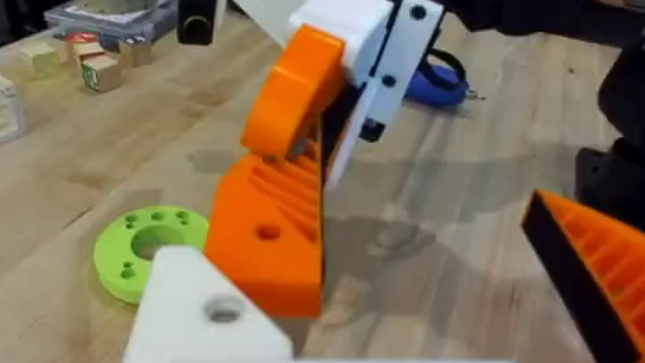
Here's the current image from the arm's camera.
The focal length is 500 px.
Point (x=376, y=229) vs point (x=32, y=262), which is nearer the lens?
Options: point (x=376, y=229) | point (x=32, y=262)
point (x=32, y=262)
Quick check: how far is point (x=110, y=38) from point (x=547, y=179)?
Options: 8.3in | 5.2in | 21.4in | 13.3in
21.4in
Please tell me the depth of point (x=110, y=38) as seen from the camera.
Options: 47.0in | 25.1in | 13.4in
25.1in
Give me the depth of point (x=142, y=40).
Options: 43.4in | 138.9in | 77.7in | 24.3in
24.3in
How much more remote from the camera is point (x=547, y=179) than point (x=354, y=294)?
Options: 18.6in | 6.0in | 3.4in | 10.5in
6.0in
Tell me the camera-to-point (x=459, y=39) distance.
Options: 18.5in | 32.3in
32.3in
